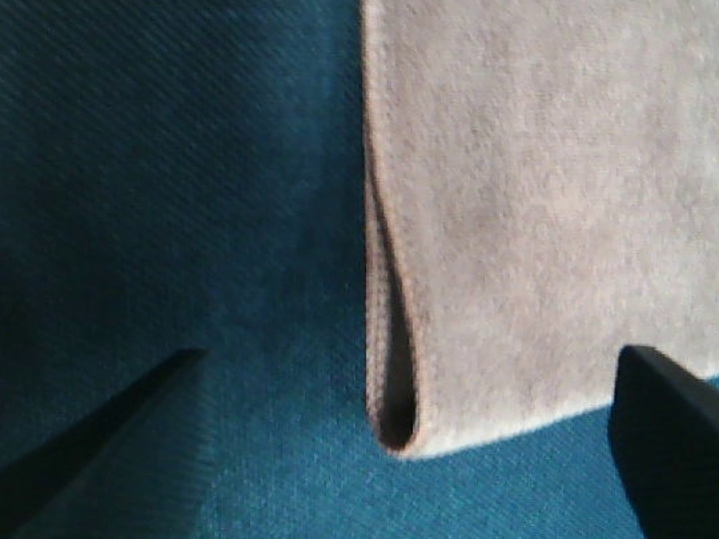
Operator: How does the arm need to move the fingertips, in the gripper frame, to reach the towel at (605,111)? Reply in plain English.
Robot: Go 5.2 centimeters right, 3.8 centimeters up and 7.3 centimeters forward.
